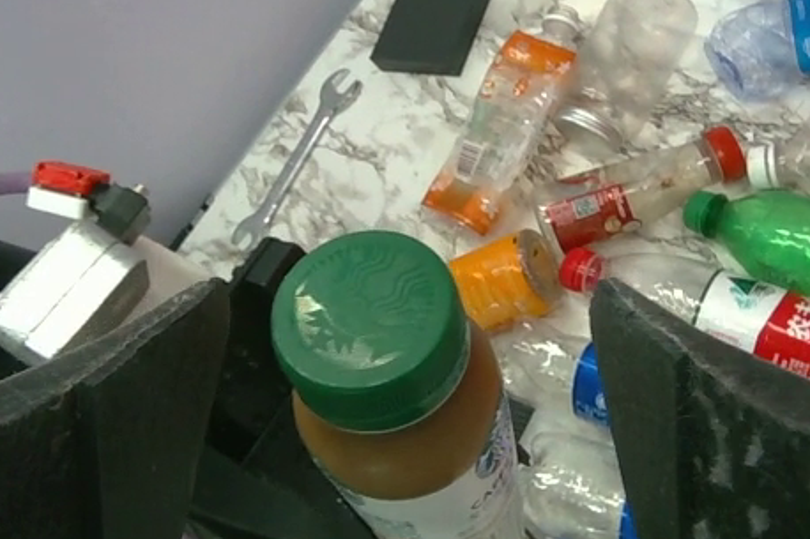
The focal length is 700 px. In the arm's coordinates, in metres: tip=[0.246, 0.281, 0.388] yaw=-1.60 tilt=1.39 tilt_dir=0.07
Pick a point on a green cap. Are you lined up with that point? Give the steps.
Green cap: at (372, 327)
Going straight down, the gripper lands at: (406, 293)
Offset right in the picture ≈ -0.005 m
Offset up in the picture ≈ -0.009 m
Picture right, in the arm's axes = (cos(yaw), sin(yaw)) = (cos(-1.60), sin(-1.60)) = (-0.029, -1.000)
Picture up, in the arm's axes = (-sin(yaw), cos(yaw)) = (1.000, -0.029)
Move = offset right × picture right + offset up × picture up = -0.005 × (-0.029, -1.000) + (-0.009) × (1.000, -0.029) = (-0.009, 0.005) m
Target = tip + move = (0.246, 0.281) + (-0.009, 0.005) = (0.237, 0.286) m
Distance to move = √((-0.009)² + 0.005²) = 0.010 m
Lined up (within 0.02 m)? 0.010 < 0.02, so yes
